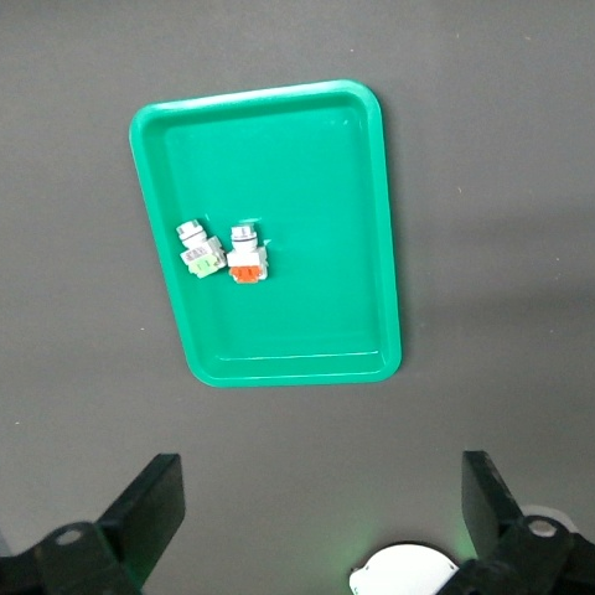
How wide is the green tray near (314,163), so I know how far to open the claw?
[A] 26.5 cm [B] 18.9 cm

[A]

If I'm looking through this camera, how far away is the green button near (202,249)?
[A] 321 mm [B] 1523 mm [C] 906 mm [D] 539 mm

[D]

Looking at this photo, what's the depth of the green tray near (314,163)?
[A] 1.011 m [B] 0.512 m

[B]

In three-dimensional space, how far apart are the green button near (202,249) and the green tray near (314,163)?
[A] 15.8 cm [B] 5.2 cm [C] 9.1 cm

[A]

